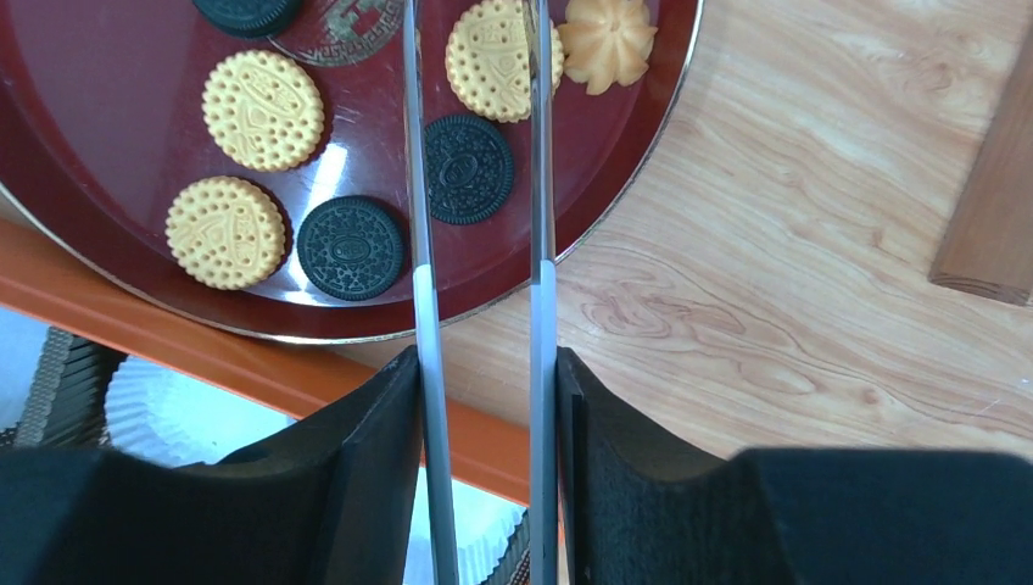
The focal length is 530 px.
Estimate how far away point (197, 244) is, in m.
0.222
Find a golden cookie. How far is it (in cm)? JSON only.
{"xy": [263, 104], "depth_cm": 21.2}
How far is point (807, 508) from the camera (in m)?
0.031
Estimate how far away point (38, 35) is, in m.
0.212
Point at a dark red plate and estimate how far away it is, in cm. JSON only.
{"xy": [109, 61], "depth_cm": 21.5}
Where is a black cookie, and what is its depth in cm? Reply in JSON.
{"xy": [350, 244], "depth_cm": 22.4}
